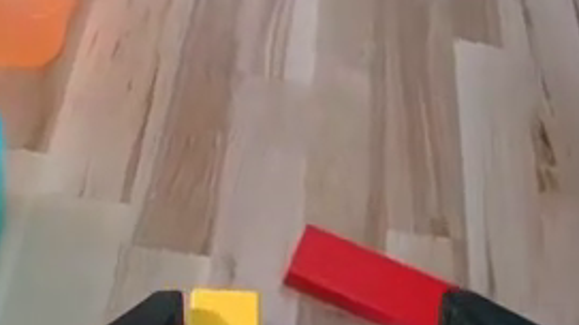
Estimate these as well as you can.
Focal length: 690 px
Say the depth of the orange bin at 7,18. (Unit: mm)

around 339mm

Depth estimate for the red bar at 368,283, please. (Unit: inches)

around 12.8in

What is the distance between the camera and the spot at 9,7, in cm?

around 33.2cm

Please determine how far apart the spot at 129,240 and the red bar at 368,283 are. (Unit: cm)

around 11.6cm

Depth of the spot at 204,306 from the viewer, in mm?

around 291mm

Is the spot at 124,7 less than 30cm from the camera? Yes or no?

no

